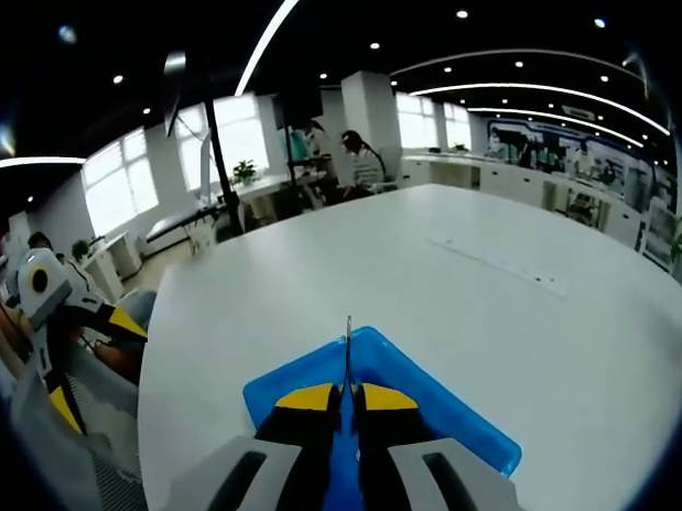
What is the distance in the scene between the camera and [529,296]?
257mm

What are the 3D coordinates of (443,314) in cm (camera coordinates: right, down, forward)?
(12.9, 7.3, 26.5)

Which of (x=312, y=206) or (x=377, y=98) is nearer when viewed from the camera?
(x=312, y=206)

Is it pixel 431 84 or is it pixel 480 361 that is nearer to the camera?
pixel 480 361

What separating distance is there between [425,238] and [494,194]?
2338 mm

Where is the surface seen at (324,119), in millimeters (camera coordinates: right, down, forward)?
(-339, -2759, 4122)

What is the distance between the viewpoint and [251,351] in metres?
0.249

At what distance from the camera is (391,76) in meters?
3.670

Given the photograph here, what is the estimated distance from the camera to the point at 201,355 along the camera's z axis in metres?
0.247

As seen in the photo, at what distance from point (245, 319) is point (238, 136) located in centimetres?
438.6

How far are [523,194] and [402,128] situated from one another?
3.753 metres

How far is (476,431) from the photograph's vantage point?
9.6 centimetres

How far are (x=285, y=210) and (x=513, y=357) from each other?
2.655 m

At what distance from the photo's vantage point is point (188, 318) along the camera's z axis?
1.054 ft

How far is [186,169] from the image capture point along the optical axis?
10.764ft

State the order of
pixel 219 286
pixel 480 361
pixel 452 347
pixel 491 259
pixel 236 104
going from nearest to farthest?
pixel 480 361 → pixel 452 347 → pixel 491 259 → pixel 219 286 → pixel 236 104

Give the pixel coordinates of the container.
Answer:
(441, 415)

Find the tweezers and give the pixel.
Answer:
[347, 349]

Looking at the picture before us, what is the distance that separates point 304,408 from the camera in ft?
0.236
